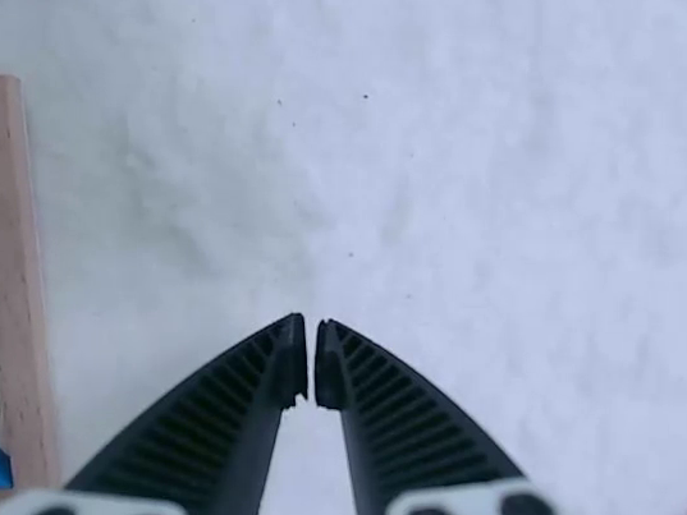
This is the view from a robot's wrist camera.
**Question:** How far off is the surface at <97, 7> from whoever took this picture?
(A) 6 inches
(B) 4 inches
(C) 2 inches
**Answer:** (A)

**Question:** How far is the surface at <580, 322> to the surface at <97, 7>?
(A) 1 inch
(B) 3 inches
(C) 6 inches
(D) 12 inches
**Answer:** (C)

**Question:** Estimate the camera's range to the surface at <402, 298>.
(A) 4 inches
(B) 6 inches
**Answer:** (B)

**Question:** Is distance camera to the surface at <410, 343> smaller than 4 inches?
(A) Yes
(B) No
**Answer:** (B)

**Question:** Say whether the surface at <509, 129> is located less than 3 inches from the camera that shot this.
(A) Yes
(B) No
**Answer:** (B)

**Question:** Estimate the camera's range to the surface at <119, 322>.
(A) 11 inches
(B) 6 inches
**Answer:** (B)

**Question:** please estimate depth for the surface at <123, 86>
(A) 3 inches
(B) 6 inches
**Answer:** (B)

